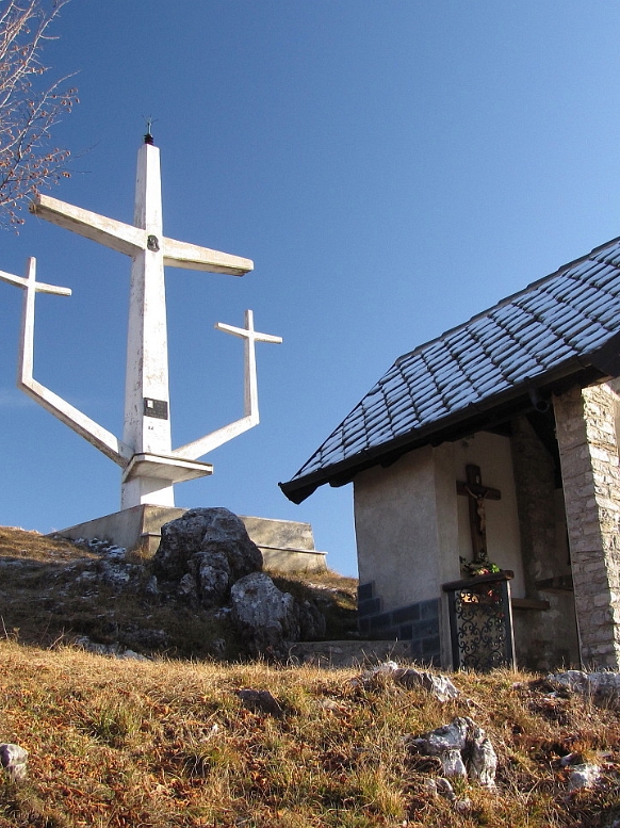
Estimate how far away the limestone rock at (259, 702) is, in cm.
602.0
